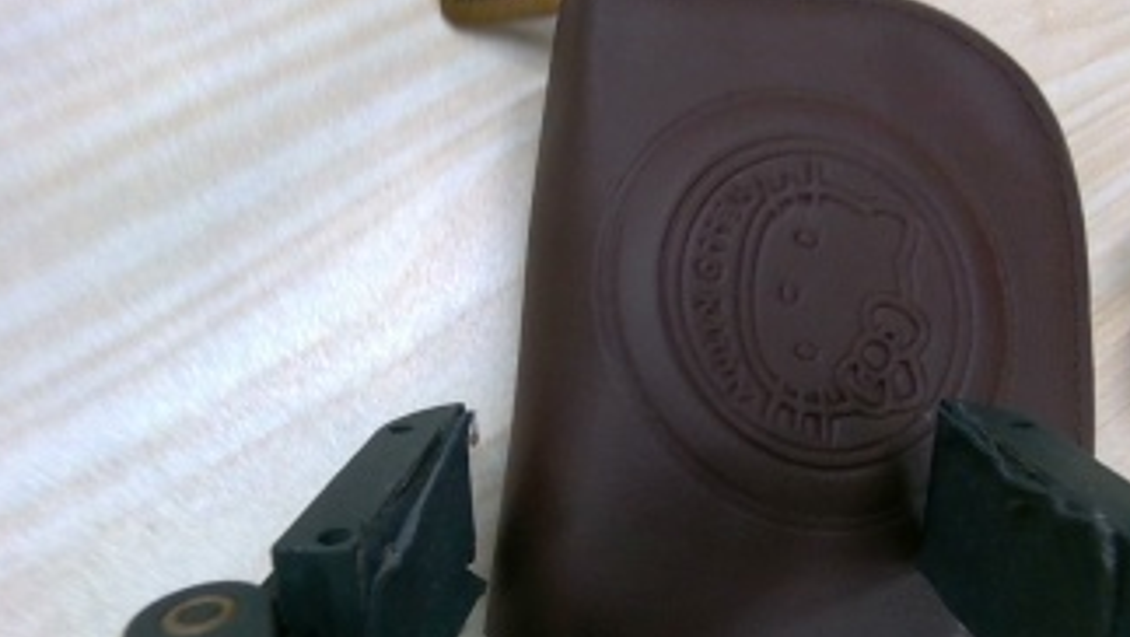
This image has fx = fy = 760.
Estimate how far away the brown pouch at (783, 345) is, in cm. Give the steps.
Physical size ≈ 8.6 cm
Edges: (523, 317), (1093, 379)
Size in the image = √((1093 - 523)² + (379 - 317)²) = 573 px
Depth = focal length × physical size / size in the image = 760 × 8.6 / 573 = 11.4 cm
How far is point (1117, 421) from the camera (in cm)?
14.3
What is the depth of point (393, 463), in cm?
7.9
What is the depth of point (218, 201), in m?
0.118
